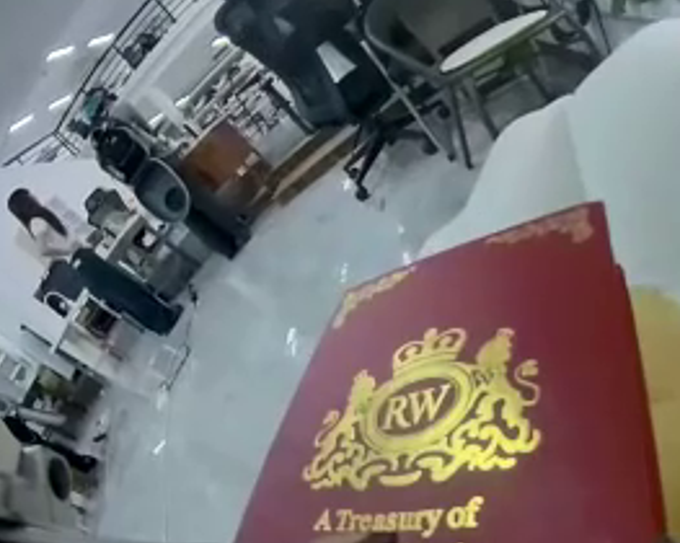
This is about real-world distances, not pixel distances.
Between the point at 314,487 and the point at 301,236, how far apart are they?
2.098 m

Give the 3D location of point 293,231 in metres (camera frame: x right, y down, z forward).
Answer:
(-0.262, -0.223, 2.363)

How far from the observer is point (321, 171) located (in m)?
2.774

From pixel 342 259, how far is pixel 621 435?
5.078ft

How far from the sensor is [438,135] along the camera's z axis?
1576mm

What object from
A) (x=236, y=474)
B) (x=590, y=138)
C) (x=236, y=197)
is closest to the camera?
(x=590, y=138)

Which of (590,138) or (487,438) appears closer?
(487,438)

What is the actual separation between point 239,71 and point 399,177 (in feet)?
14.549

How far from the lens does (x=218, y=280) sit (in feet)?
9.840

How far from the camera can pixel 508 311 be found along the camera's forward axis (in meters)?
0.114

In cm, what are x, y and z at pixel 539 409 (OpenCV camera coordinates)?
(5.0, 3.6, 8.8)

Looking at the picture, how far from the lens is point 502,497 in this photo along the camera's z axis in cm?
8.1

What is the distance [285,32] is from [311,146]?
1.481 m

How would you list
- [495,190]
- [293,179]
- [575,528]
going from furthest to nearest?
[293,179] > [495,190] > [575,528]

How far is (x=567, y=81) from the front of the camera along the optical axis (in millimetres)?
1304

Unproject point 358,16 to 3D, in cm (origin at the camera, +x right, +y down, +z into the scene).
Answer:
(0.1, -89.6, 136.3)

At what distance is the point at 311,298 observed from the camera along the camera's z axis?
5.226ft

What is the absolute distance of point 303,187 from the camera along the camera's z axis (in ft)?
9.341

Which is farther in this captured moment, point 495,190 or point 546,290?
point 495,190

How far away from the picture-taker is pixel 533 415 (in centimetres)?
8.8

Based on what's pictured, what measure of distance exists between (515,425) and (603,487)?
2.9 centimetres

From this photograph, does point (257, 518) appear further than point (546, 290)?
Yes

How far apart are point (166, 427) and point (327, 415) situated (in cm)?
222.9
